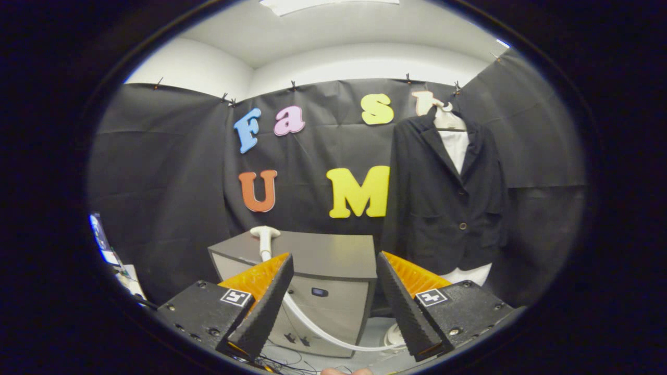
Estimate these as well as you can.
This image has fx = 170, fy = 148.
Input: Estimate depth: the steamer at (264,238). Roughly is fine.
Output: 18 inches
Input: What is the depth value of the surface at (425,236)? Roughly is fine.
Output: 17 inches
Input: Compute the depth of the surface at (256,90) in camera coordinates. Roughly is fine.
Output: 45 inches
Input: When you look at this picture and think about how far things are from the camera, which would you say is nearer, the surface at (254,132) or the surface at (445,154)?
Output: the surface at (445,154)
Input: Estimate the camera's range to the surface at (215,114). Roughly is fine.
Output: 35 inches
